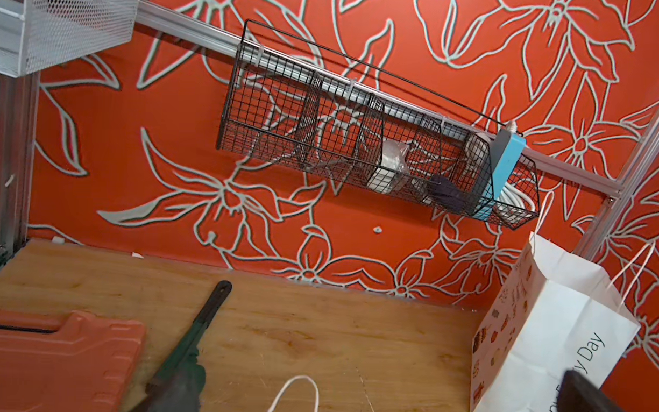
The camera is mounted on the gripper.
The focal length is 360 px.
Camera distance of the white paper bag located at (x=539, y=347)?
about 21.0 inches
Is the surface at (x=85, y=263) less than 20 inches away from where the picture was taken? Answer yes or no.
no
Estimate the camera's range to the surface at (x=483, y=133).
about 26.7 inches
